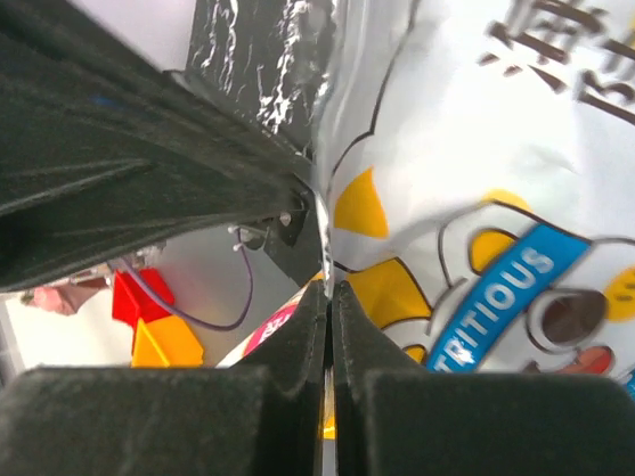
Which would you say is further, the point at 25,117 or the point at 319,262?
the point at 319,262

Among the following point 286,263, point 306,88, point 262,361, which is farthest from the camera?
point 286,263

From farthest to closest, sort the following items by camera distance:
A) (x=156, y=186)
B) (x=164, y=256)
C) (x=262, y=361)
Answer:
(x=164, y=256) → (x=156, y=186) → (x=262, y=361)

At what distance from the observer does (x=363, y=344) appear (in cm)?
9.1

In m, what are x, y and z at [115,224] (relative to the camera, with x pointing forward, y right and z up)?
(0.119, -0.053, 0.003)

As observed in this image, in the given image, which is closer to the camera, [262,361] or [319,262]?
[262,361]

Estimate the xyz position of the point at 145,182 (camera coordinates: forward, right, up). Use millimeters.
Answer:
(111, -42, 14)

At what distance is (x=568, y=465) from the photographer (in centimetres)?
2.9

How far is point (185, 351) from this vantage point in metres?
0.838

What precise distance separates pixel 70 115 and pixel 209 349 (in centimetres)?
78.6

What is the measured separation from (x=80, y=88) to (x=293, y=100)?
1.524 ft

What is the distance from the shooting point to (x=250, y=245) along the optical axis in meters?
0.661

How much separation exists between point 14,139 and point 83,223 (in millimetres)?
28

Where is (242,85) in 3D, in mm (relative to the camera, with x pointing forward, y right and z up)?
(615, -103, 209)

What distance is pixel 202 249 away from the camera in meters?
0.786

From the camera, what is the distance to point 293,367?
0.078 metres

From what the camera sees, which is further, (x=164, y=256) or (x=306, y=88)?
(x=164, y=256)

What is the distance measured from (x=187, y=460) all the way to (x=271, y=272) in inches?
23.86

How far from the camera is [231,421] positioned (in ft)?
0.103

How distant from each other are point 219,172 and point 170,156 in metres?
0.012

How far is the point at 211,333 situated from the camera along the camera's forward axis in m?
0.811

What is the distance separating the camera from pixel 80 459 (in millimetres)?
30

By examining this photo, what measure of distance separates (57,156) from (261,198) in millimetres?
48
